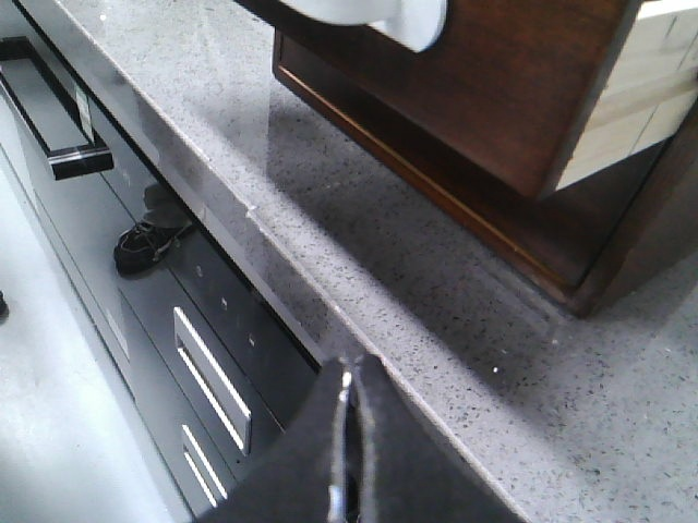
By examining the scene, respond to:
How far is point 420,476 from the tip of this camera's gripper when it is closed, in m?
0.05

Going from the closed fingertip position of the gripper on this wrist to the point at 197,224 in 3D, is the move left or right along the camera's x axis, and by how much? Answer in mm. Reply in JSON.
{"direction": "left", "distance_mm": 131}

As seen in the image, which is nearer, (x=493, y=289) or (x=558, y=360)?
(x=558, y=360)

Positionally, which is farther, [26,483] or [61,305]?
[61,305]

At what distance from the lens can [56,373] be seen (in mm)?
1114

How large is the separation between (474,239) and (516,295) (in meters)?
0.05

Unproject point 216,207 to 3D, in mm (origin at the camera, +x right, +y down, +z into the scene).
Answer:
(-97, -30, 381)

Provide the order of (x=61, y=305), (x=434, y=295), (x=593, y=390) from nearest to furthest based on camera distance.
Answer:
1. (x=593, y=390)
2. (x=434, y=295)
3. (x=61, y=305)

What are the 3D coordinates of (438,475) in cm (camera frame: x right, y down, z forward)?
(1.1, 3.0, 7.0)

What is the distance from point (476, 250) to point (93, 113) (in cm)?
50.3

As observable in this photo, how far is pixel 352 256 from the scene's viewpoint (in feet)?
1.05

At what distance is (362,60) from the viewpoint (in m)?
0.23

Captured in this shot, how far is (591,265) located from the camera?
292 mm

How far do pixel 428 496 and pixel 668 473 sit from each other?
23.2 centimetres

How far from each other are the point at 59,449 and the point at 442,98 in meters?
1.08

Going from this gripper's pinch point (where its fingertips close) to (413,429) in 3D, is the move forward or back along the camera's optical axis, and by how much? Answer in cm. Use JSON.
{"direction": "back", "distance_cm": 3.5}

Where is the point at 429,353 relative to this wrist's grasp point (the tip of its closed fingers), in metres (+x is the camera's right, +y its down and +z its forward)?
(0.038, 0.021, 0.156)

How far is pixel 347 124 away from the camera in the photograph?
0.42 m

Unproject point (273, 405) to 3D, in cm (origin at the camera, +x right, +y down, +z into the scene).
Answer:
(-6.5, 12.7, 43.6)

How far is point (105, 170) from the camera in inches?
26.63

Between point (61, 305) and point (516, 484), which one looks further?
point (61, 305)

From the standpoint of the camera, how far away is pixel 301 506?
2.51 inches

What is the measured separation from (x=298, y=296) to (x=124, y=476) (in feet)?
2.83

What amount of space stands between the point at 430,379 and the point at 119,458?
3.080 feet

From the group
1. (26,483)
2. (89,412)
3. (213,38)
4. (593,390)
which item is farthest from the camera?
(89,412)

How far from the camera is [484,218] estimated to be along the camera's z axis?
343 mm

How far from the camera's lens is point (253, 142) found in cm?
40.3
